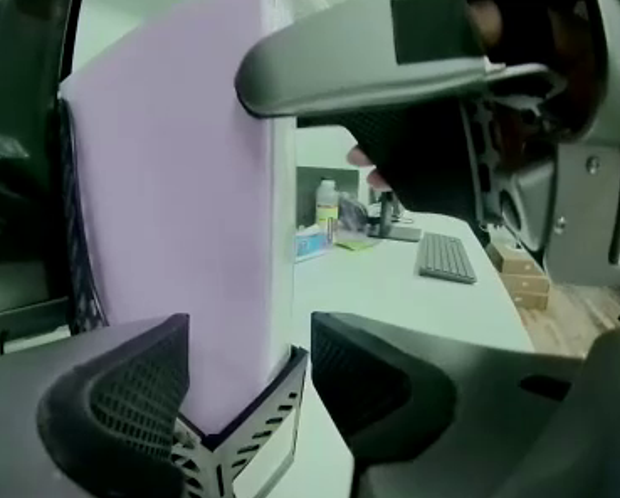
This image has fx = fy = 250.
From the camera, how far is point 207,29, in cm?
The depth of point 207,29 is 8.7 centimetres.
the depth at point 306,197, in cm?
Point 306,197 has a depth from the camera of 80.7 centimetres.
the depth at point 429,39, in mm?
From the lens, point 429,39 is about 59 millimetres away.
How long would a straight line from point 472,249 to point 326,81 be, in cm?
The straight-line distance between point 472,249 and point 326,81 is 90.8 centimetres.
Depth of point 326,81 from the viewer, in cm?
Point 326,81 appears at a camera distance of 7.6 centimetres.
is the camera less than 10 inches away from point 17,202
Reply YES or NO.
YES.
